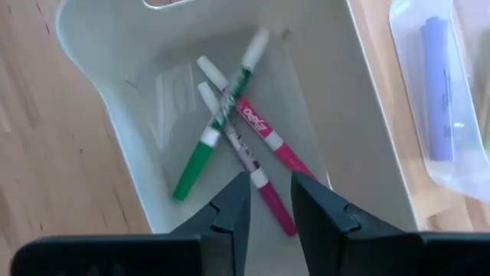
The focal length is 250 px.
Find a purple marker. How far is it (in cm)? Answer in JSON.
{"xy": [434, 30], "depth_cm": 20.0}
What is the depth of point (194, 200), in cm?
18.9
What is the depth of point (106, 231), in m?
0.185
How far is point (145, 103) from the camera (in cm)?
18.6
